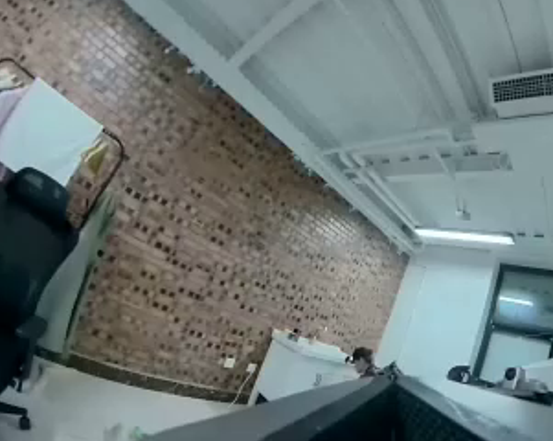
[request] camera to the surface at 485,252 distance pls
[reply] It's roughly 3.15 metres from the lens.
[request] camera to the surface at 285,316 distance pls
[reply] It's roughly 2.90 metres from the lens.
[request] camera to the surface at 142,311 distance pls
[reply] It's roughly 2.22 metres from the lens.
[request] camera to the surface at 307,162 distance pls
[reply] It's roughly 2.98 metres from the lens.
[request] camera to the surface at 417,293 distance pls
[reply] It's roughly 3.64 metres from the lens.
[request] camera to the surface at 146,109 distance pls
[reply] It's roughly 2.20 metres from the lens.
